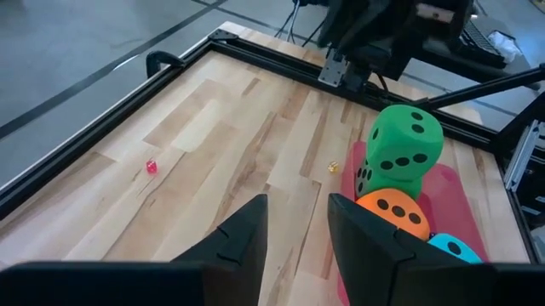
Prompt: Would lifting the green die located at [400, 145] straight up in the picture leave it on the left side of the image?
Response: no

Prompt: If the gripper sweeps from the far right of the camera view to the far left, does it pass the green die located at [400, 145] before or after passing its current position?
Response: before

